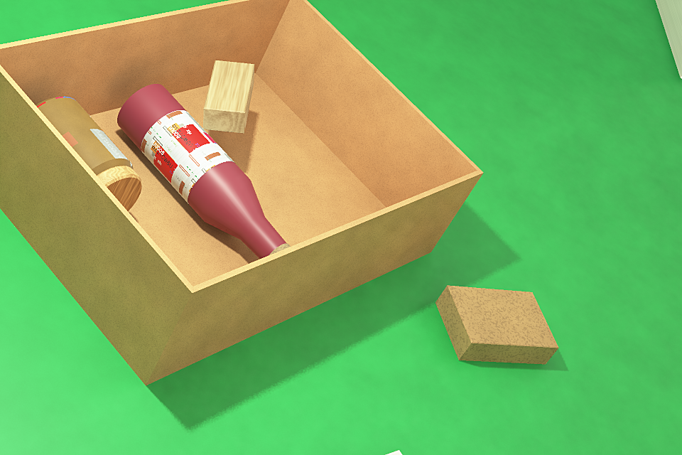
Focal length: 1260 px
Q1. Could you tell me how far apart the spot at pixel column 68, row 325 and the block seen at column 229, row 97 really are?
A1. 0.3 meters.

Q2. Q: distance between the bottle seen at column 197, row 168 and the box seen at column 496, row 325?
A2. 0.3 meters.

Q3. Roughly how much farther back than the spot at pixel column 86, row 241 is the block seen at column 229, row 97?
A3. 0.2 meters.

